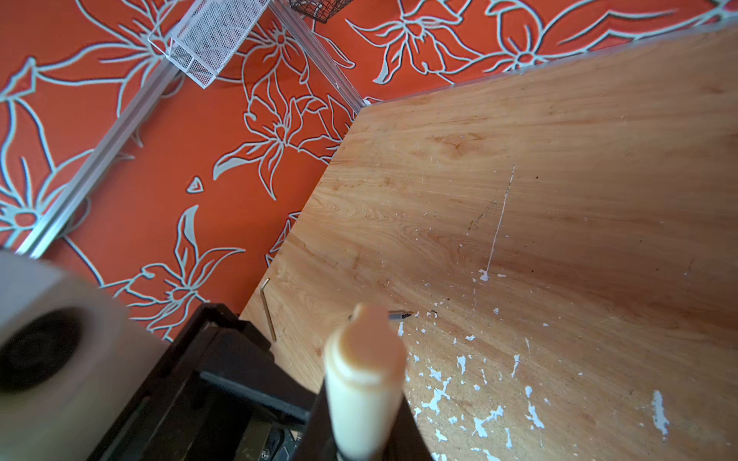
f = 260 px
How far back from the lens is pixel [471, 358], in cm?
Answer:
The range from the camera to pixel [471, 358] is 31 cm.
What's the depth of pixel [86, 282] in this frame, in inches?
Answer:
Seen from the camera, pixel [86, 282] lies at a depth of 3 in.
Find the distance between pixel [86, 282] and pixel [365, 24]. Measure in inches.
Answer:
Pixel [365, 24] lies at a distance from pixel [86, 282] of about 28 in.
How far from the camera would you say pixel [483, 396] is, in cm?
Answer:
Seen from the camera, pixel [483, 396] lies at a depth of 29 cm.
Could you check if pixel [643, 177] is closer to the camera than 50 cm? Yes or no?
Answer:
yes
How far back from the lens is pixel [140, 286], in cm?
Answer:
From the viewpoint of this photo, pixel [140, 286] is 61 cm away.
